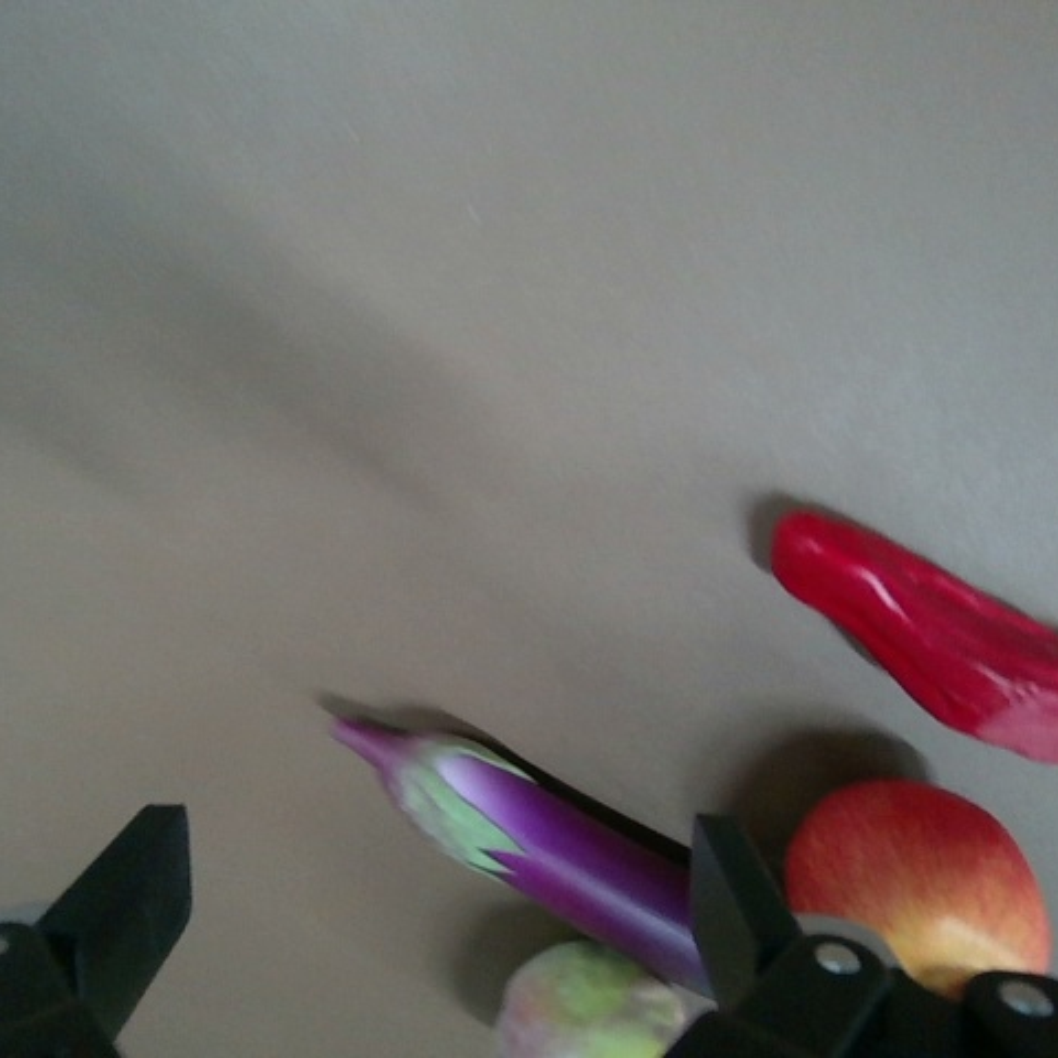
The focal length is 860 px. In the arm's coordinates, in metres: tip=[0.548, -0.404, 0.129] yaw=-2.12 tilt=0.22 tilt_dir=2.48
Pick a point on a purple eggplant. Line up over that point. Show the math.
Purple eggplant: at (468, 799)
Spot straight below the gripper: (475, 598)
Offset right in the image ≈ -0.003 m
Offset up in the image ≈ -0.060 m
Image right, in the arm's axes = (cos(yaw), sin(yaw)) = (cos(-2.12), sin(-2.12)) = (-0.522, -0.853)
Image up, in the arm's axes = (-sin(yaw), cos(yaw)) = (0.853, -0.522)
Move = offset right * image right + offset up * image up = -0.003 * (-0.522, -0.853) + (-0.060) * (0.853, -0.522) = (-0.050, 0.034) m
Goal = tip + move = (0.548, -0.404) + (-0.050, 0.034) = (0.498, -0.370) m
Distance to move = sqrt((-0.050)^2 + 0.034^2) = 0.060 m
Lined up already (within 0.02 m)? 0.060 >= 0.02, so no
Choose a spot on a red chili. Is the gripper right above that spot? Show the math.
Red chili: at (997, 673)
Spot straight below the gripper: (475, 598)
Offset right in the image ≈ 0.161 m
Offset up in the image ≈ -0.010 m
Image right, in the arm's axes = (cos(yaw), sin(yaw)) = (cos(-2.12), sin(-2.12)) = (-0.522, -0.853)
Image up, in the arm's axes = (-sin(yaw), cos(yaw)) = (0.853, -0.522)
Move = offset right * image right + offset up * image up = 0.161 * (-0.522, -0.853) + (-0.010) * (0.853, -0.522) = (-0.093, -0.132) m
Goal = tip + move = (0.548, -0.404) + (-0.093, -0.132) = (0.455, -0.536) m
Distance to move = sqrt((-0.093)^2 + (-0.132)^2) = 0.161 m
Lined up (within 0.02 m)? 0.161 >= 0.02, so no
